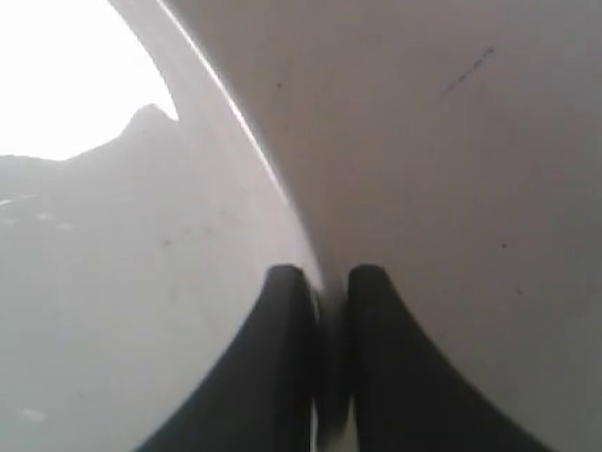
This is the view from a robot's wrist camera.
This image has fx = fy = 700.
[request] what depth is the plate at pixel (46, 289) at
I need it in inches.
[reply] Roughly 7.8 inches.
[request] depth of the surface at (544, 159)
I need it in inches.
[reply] It's 6.7 inches away.
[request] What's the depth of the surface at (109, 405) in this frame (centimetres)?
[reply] 19.5 centimetres from the camera.
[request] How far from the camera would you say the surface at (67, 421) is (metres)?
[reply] About 0.203 metres from the camera.
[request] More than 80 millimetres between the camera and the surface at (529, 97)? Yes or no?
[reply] Yes
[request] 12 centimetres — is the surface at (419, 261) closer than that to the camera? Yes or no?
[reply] No
